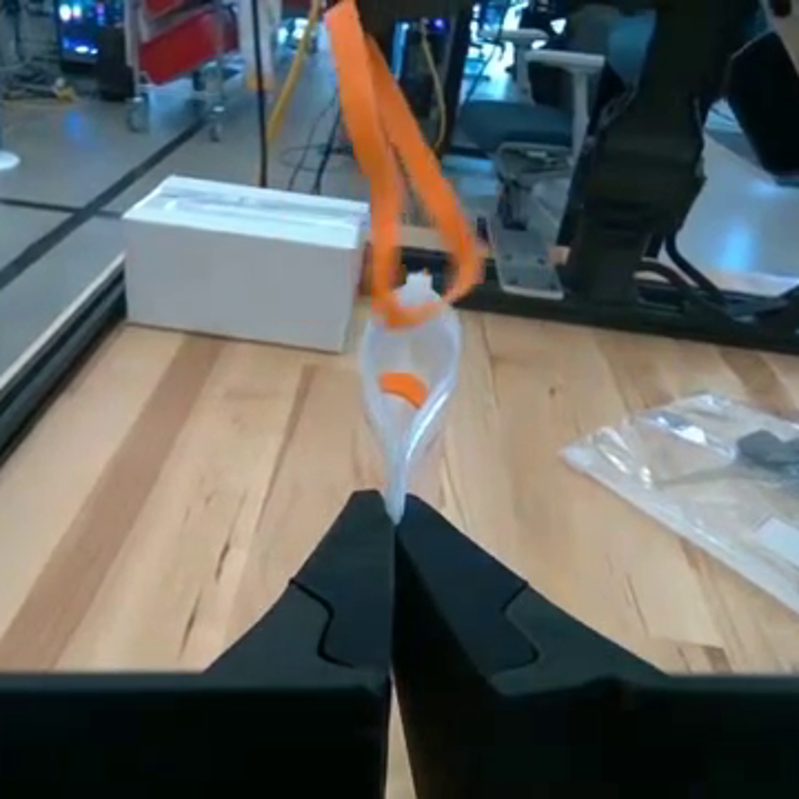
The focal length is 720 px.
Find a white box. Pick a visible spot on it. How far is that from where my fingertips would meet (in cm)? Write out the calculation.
Where the fingertips would meet: pixel (390, 532), depth ~ 11.0 cm
White box: pixel (240, 251), depth ~ 47.9 cm
Ahead = object depth - fingertip depth = 47.9 - 11.0 = 36.9 cm
Right of the fingertips ~ -6.5 cm
Down from the fingertips ~ -12.2 cm
Total distance = sqrt(ahead**2 + right**2 + down**2) = sqrt(36.9**2 + (-6.5)**2 + (-12.2)**2) = 39.4 cm
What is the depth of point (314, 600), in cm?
7.0
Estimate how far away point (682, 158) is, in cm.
52.3
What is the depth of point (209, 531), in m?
0.353
